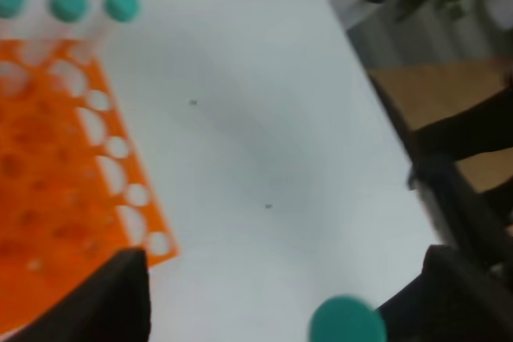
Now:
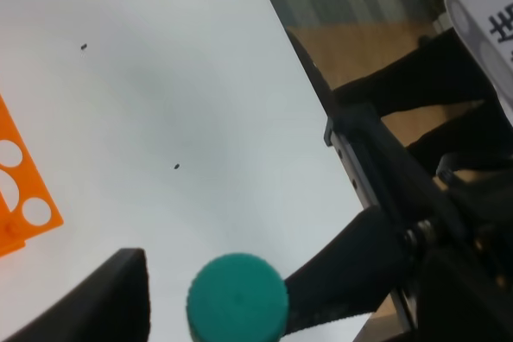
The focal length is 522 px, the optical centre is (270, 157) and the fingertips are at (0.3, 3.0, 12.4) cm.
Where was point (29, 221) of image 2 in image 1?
[153, 251]
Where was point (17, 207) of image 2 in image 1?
[144, 240]
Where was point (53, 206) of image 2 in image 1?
[173, 239]
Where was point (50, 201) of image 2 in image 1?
[170, 235]
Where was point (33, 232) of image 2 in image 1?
[156, 261]
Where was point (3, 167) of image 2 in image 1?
[135, 206]
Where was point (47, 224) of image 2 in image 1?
[167, 254]
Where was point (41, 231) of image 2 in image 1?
[162, 260]
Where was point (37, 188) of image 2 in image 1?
[160, 224]
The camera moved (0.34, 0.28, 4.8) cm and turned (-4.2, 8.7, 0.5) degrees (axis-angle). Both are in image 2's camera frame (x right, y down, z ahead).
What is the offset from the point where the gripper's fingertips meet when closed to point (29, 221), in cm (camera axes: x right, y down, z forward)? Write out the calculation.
In image 1: (153, 251)
Lens distortion: small, but the parallax is too slight for a reliable depth
Depth ≈ 30.2 cm
Right of the camera = (x − centre x) × depth / focal length = (29 − 270) × 30.2 / 522 = -13.9 cm
Down from the camera = (y − centre y) × depth / focal length = (221 − 157) × 30.2 / 522 = 3.7 cm
Offset = (right, down, depth) − fingertips = (-13.9, 3.7, 30.2) − (0.3, 3.0, 12.4) = (-14.2, 0.7, 17.8) cm
Between the fingers? no
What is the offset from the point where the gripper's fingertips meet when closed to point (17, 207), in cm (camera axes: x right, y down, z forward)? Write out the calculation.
In image 1: (144, 240)
Lens distortion: too large to triangulate
Depth ≈ 29.4 cm
Right of the camera ≈ -14.1 cm
Down from the camera ≈ 2.8 cm
Offset = (right, down, depth) − fingertips = (-14.1, 2.8, 29.4) − (0.3, 3.0, 12.4) = (-14.4, -0.2, 17.0) cm
Between the fingers? no
